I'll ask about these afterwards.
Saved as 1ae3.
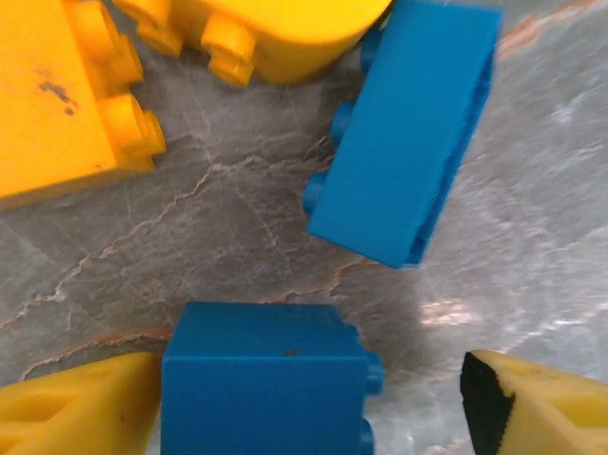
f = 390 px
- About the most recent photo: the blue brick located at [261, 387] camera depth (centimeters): 7
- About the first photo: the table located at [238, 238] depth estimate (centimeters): 10
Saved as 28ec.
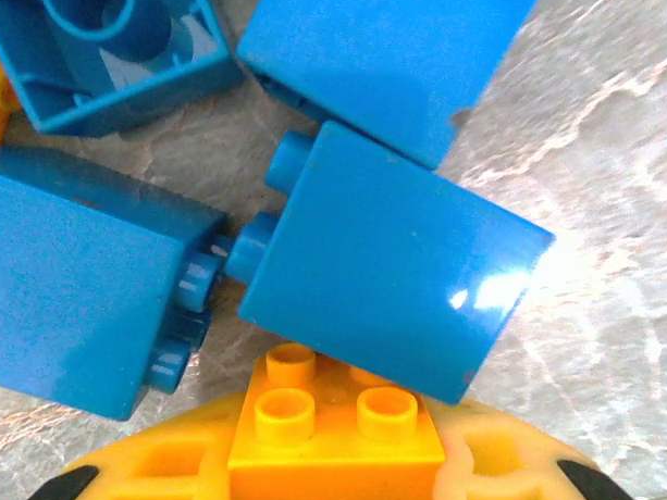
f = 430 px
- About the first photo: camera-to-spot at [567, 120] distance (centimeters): 11
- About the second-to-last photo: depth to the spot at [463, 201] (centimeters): 11
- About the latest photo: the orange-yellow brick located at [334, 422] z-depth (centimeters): 6
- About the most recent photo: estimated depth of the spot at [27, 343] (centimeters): 6
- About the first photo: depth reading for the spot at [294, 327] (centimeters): 9
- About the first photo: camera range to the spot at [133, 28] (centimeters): 9
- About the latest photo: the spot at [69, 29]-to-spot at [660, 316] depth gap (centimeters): 4
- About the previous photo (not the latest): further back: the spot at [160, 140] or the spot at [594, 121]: spot at [594, 121]
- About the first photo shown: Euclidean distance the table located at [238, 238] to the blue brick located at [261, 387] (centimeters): 4
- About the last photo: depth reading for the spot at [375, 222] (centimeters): 6
